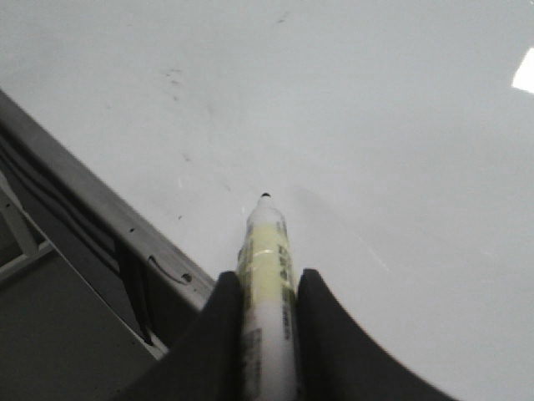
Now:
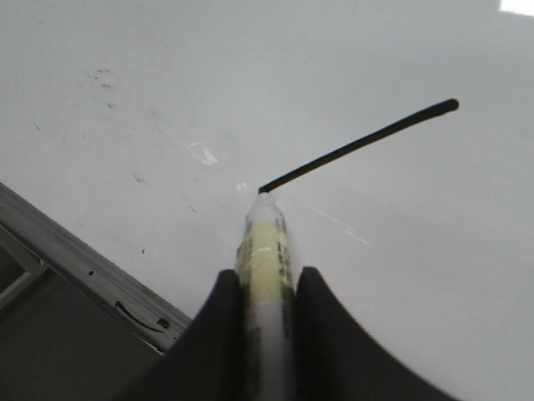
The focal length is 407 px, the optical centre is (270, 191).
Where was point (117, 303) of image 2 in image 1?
[150, 257]
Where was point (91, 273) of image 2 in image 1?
[132, 230]
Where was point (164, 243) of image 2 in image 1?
[199, 213]
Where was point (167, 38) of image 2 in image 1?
[232, 53]
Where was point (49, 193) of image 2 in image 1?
[107, 161]
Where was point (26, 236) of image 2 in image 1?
[80, 193]
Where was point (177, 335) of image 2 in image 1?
[196, 288]
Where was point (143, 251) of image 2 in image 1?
[179, 217]
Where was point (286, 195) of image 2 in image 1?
[307, 187]
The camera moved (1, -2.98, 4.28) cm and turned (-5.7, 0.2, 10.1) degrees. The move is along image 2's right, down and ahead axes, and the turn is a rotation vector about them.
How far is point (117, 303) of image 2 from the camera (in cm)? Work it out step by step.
Match in image 1: (150, 257)
Lens distortion: small
Corrected for the turn = (150, 257) rotated by (5.7, -0.2, -10.1) degrees = (160, 236)
Disparity in y = 236 - 303 = -67 px
Pixels from centre = 236 - 191 = 45 px
Depth = (focal length * move down - pixels from centre * move ahead) / disparity = (407 * (-2.98) - 45 * 4.28) / (-67) = (-1212.86 - 192.6) / (-67) = -1405.46 / (-67) = 21.0 cm
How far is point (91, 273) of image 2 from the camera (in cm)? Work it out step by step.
Match in image 1: (132, 230)
Lens distortion: small
Corrected for the turn = (132, 230) rotated by (5.7, -0.2, -10.1) degrees = (137, 213)
Disparity in y = 213 - 273 = -60 px
Pixels from centre = 213 - 191 = 22 px
Depth = (focal length * move down - pixels from centre * move ahead) / disparity = (407 * (-2.98) - 22 * 4.28) / (-60) = (-1212.86 - 94.16) / (-60) = -1307.02 / (-60) = 21.8 cm
